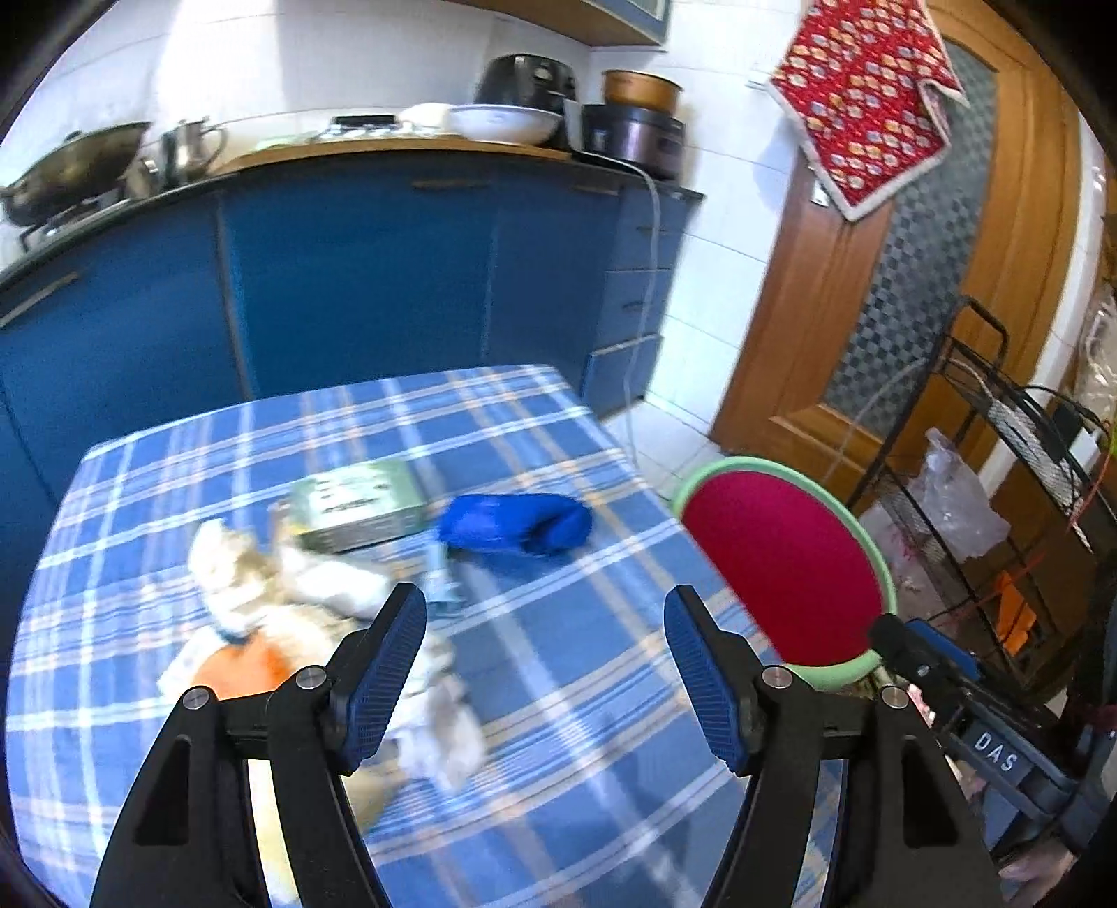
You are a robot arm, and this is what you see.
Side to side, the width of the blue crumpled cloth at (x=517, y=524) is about 3.5 cm.
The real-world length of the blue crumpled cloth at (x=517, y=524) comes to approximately 9.5 cm.
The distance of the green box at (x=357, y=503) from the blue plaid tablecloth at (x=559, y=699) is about 16.6 cm.
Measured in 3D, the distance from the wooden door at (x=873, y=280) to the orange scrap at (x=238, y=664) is 134.6 cm.
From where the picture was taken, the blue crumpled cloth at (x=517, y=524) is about 23.1 cm away.
